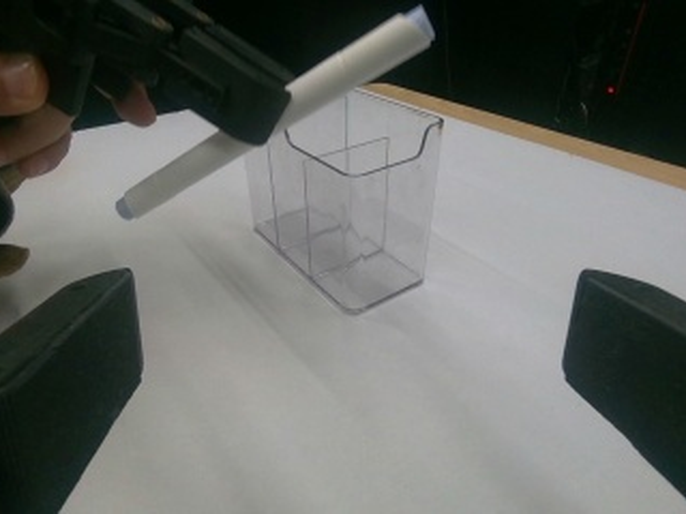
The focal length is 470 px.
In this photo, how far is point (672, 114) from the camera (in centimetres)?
176.6

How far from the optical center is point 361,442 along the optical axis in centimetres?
19.9

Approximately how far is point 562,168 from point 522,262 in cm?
16.6

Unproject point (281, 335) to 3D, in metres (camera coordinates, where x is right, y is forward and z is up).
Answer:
(-0.034, 0.253, -0.043)

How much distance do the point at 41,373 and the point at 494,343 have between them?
22.7cm

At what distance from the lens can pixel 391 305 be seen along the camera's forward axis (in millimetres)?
276

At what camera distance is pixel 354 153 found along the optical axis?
10.71 inches

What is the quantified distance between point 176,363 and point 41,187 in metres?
0.280

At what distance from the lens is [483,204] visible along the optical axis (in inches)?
14.96

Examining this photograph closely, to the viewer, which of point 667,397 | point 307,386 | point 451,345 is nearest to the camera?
point 667,397

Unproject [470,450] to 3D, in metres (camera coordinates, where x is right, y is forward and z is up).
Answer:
(0.052, 0.197, -0.080)

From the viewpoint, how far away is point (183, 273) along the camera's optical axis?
0.300 metres

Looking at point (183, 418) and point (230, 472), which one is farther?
point (183, 418)

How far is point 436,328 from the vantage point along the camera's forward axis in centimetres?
25.9

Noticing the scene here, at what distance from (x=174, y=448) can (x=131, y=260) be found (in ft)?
0.525

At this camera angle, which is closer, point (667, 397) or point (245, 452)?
point (667, 397)

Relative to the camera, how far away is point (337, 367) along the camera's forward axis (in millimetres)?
234
